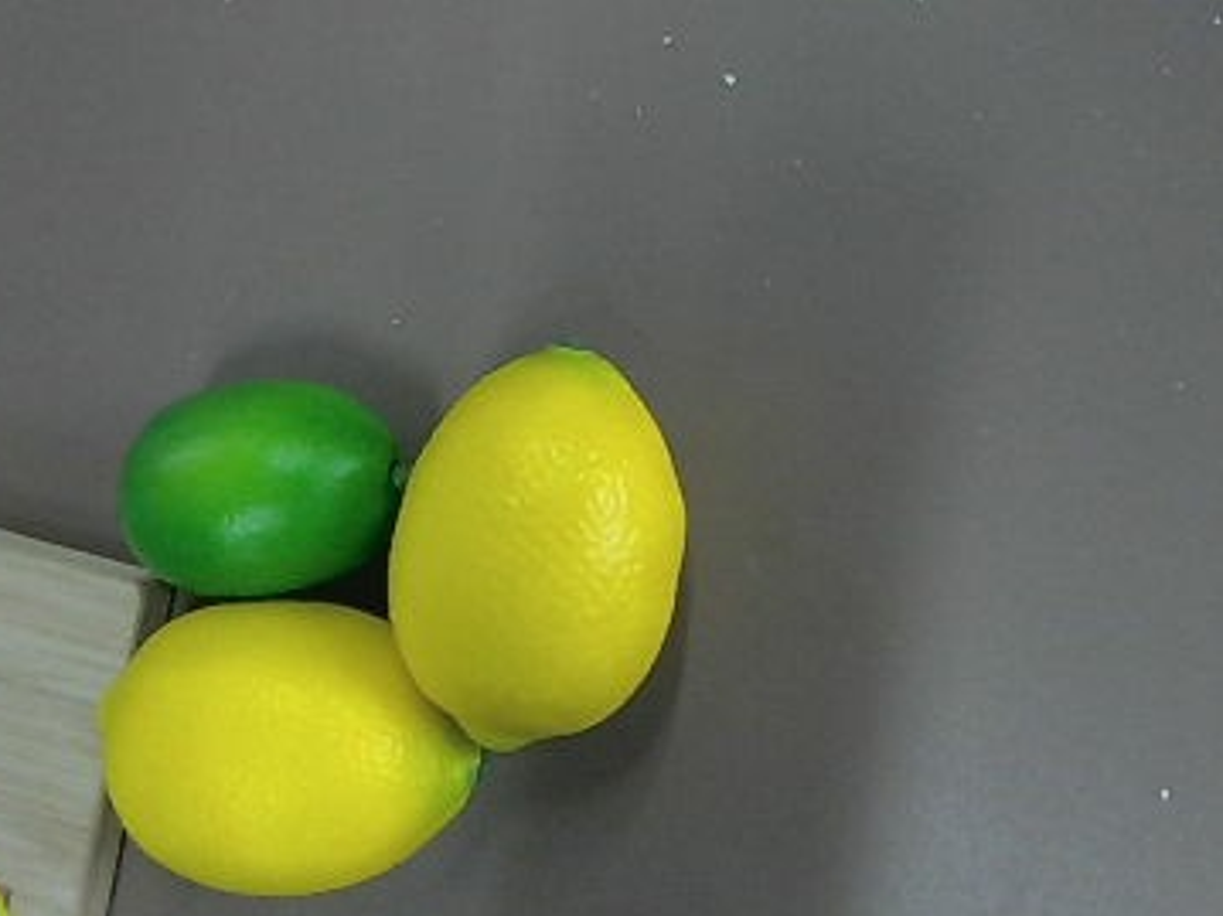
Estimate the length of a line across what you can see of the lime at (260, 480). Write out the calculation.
True size: about 5.0 cm
Endpoints: (260, 383), (260, 594)
Size in the image = 594 - 383 = 211 px
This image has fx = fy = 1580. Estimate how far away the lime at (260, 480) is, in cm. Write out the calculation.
Depth = focal length * true size / size in the image = 1580 * 5.0 / 211 = 37.4 cm
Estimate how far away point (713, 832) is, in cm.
38.9
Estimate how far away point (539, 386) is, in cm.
36.0
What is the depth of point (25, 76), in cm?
44.1
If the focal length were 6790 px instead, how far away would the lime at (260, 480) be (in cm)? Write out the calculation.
Depth = focal length * true size / size in the image = 6790 * 5.0 / 211 = 160.9 cm
